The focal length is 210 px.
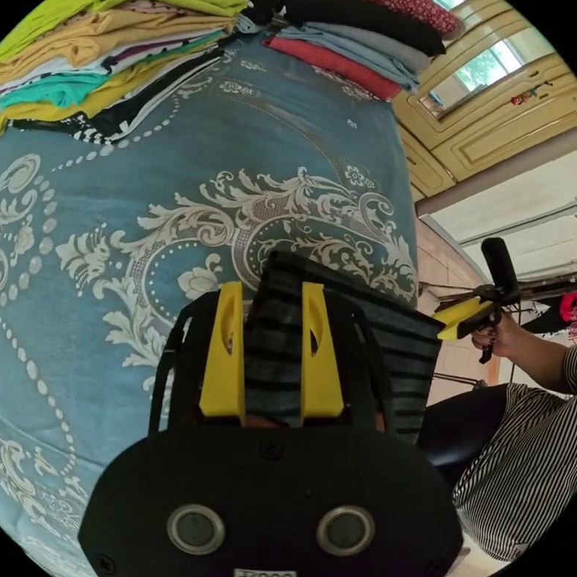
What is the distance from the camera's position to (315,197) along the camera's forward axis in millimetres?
263

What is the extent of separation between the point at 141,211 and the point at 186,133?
12.7 centimetres

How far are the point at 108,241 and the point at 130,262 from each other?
1.43 inches

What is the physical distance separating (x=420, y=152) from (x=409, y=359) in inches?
49.05

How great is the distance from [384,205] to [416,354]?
0.791 ft

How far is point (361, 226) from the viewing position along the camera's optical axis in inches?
11.27

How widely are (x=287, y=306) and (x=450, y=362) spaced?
199.9 cm

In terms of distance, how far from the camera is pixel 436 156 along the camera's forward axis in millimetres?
891

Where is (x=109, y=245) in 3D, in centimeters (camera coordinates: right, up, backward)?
(-17.7, 4.4, -15.6)

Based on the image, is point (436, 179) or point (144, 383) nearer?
point (144, 383)

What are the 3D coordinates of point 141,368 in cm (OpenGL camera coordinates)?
(-13.6, -7.5, -15.4)

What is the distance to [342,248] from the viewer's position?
10.42 inches

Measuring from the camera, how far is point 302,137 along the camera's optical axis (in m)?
0.28

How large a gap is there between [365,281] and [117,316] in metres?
0.29

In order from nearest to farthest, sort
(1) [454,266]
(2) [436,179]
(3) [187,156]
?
(3) [187,156] < (2) [436,179] < (1) [454,266]

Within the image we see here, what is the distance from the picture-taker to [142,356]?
0.514 feet

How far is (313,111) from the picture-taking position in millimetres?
304

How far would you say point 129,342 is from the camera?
0.15 m

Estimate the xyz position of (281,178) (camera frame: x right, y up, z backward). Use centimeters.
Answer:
(-0.7, 14.1, -24.7)

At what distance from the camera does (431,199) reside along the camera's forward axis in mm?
1258

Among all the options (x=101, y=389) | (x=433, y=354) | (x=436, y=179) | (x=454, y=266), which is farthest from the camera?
(x=454, y=266)

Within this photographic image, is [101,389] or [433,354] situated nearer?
[101,389]

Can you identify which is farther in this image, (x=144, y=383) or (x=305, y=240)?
(x=305, y=240)
